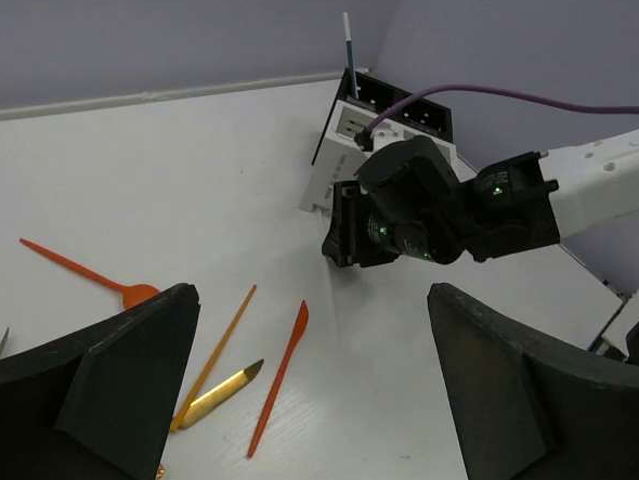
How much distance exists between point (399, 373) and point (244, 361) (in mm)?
179

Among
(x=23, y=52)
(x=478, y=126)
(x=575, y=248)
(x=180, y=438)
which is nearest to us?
(x=180, y=438)

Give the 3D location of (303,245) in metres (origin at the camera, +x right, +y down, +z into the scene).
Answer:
(-0.021, 0.008, 0.578)

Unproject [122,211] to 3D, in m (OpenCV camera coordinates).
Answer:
(-0.243, -0.035, 0.527)

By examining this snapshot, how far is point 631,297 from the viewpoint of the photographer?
70.6 cm

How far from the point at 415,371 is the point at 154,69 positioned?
0.62 metres

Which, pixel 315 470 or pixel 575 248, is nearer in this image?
pixel 315 470

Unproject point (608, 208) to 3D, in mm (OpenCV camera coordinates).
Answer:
(227, -25, 325)

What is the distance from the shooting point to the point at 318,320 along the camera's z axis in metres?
0.51

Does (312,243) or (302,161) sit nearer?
(312,243)

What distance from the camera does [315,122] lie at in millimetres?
789

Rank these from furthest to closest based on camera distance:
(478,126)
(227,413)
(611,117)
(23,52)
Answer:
(478,126), (611,117), (23,52), (227,413)

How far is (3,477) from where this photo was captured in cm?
6.5

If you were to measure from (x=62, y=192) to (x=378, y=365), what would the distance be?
1.425ft

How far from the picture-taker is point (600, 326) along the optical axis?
647 millimetres

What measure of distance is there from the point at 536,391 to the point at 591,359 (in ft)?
0.05

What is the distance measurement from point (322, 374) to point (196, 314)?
0.34 meters

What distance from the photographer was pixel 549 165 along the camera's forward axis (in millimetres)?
348

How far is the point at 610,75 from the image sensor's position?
671 millimetres

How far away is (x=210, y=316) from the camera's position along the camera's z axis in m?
0.47

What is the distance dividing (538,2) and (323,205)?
0.53 m

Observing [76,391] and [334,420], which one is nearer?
[76,391]

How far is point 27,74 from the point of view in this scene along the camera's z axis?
596 millimetres
